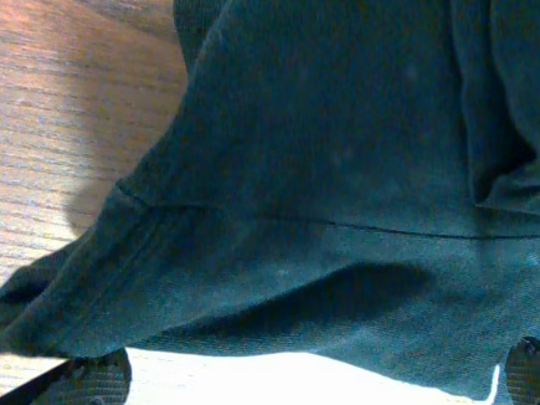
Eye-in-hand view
Estimate the sideways and vertical offset of the dark fabric at (414, 196) from the gripper's line of sight. In centimetres, please. Round it.
3 cm right and 3 cm up
